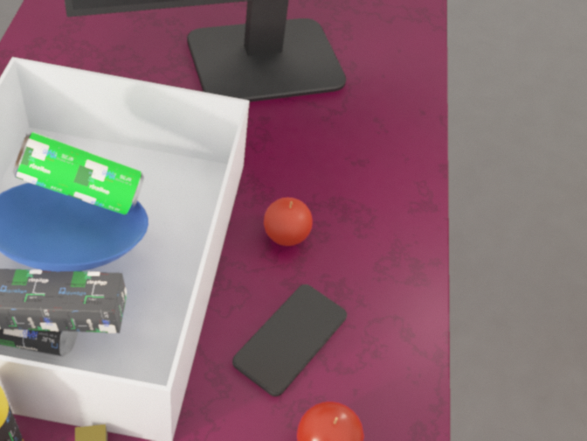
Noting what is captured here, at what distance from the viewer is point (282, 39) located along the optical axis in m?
1.177

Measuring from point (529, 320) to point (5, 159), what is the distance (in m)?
1.415

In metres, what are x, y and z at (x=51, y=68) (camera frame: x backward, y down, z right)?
(-0.962, -0.189, -0.301)

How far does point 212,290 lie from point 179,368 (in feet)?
0.607

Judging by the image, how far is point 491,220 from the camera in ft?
7.092

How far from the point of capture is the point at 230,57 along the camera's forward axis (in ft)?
3.859

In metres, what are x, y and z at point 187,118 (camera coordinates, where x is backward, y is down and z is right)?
(-0.994, -0.131, -0.137)

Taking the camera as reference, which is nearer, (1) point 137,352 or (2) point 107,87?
(1) point 137,352

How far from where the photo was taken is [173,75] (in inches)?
45.34

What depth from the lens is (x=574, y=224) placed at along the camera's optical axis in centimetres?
218.8

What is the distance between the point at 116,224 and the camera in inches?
35.38

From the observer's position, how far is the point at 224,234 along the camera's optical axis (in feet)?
3.179

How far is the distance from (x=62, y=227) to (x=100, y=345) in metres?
0.144

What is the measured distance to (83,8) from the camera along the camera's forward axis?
1022 millimetres

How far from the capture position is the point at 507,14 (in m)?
2.784

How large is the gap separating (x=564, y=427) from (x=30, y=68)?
1.428 metres

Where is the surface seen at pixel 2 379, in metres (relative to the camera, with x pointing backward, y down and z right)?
(-0.742, 0.152, -0.280)

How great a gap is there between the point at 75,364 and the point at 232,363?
171 millimetres

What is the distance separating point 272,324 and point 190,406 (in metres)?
0.134
